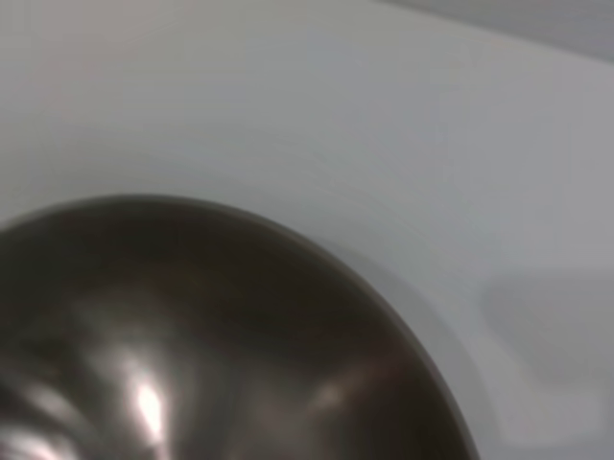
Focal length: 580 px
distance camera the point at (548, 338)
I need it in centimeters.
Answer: 30.5 centimeters
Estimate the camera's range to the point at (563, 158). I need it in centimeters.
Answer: 34.7 centimeters
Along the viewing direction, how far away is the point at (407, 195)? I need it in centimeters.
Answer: 33.2 centimeters
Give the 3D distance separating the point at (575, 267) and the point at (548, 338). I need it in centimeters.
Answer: 4.4 centimeters
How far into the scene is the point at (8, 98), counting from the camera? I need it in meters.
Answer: 0.348 meters
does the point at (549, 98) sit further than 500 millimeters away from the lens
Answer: nope
